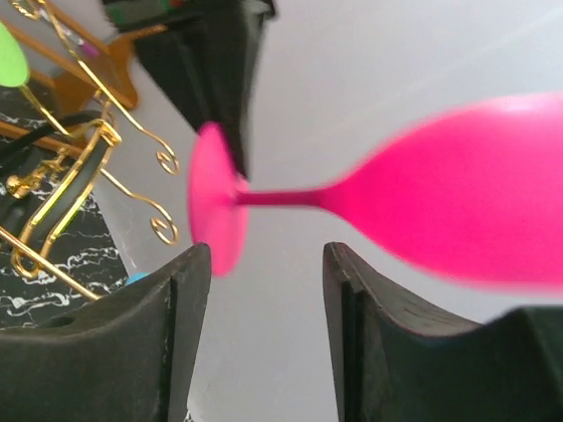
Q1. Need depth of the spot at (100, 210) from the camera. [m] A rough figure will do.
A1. 0.78 metres

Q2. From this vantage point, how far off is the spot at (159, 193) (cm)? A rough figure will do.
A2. 79 centimetres

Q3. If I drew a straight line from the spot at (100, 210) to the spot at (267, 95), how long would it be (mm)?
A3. 396 millimetres

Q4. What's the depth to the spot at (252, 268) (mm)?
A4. 754 millimetres

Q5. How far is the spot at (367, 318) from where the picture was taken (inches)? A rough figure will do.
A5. 3 inches

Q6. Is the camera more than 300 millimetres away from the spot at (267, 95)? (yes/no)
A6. yes

